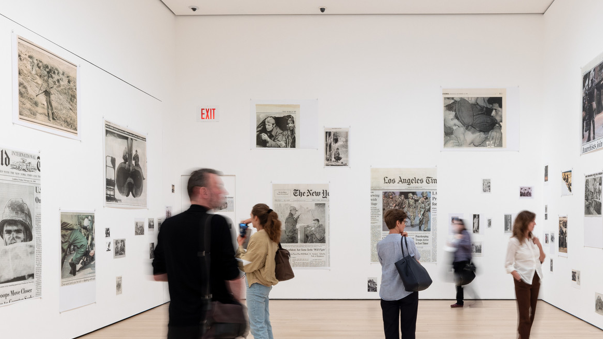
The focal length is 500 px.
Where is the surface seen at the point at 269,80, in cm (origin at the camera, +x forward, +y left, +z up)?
(1062, 60, 181)

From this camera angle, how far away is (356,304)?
941 cm

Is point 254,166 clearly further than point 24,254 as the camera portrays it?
Yes

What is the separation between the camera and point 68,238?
23.1 ft

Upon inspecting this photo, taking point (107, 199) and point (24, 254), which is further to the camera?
point (107, 199)

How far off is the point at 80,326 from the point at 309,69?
6248 millimetres

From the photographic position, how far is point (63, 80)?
7.24 metres

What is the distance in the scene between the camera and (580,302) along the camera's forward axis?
740cm

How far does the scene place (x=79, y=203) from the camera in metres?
7.34

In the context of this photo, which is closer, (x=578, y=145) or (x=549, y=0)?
(x=578, y=145)

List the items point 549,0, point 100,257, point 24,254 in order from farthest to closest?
point 549,0, point 100,257, point 24,254

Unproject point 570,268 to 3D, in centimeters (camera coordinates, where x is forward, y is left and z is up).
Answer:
(788, -459, -167)

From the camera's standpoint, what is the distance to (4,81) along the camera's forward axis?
242 inches

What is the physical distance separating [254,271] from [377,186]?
551 cm

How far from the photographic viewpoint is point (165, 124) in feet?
33.9

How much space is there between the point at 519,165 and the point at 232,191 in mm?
5854

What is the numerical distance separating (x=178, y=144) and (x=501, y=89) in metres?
6.71

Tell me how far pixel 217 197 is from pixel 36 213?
4.22 metres

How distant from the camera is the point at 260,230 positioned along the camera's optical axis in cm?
500

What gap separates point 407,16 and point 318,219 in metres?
4.54

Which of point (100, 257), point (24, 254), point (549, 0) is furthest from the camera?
point (549, 0)

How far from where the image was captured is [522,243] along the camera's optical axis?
5.45 m

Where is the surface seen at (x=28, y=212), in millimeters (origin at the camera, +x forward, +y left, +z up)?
(6321, 3148, -534)
